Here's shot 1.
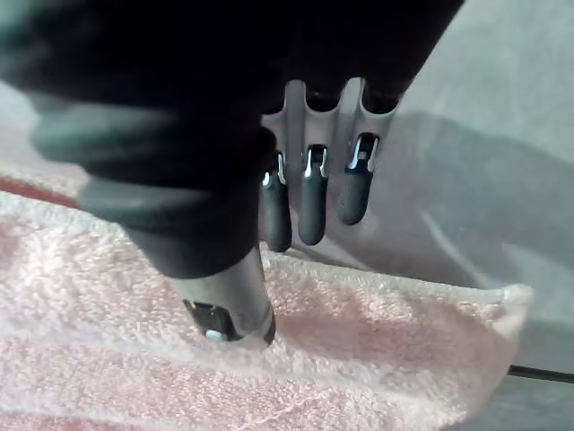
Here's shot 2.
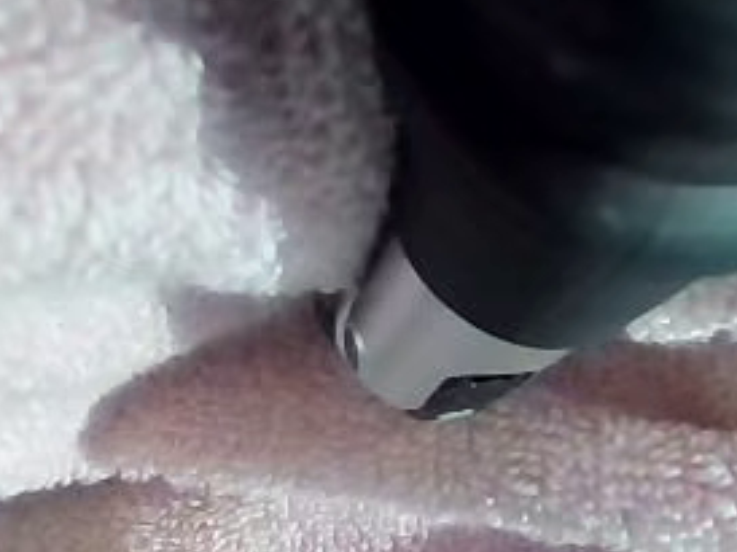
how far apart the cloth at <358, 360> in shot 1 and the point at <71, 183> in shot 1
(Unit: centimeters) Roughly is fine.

15 centimeters.

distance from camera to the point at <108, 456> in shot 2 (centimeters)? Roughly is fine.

11 centimeters.

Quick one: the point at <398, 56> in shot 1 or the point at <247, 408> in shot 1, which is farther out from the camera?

The point at <247, 408> in shot 1.

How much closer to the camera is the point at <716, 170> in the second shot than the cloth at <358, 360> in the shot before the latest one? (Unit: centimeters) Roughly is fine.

6 centimeters.

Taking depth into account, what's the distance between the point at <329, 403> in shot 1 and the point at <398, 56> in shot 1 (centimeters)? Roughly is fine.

14 centimeters.

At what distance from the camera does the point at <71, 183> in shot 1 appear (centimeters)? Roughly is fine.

12 centimeters.

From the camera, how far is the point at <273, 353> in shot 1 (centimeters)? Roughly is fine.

12 centimeters.

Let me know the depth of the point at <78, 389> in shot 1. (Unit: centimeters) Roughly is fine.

13 centimeters.

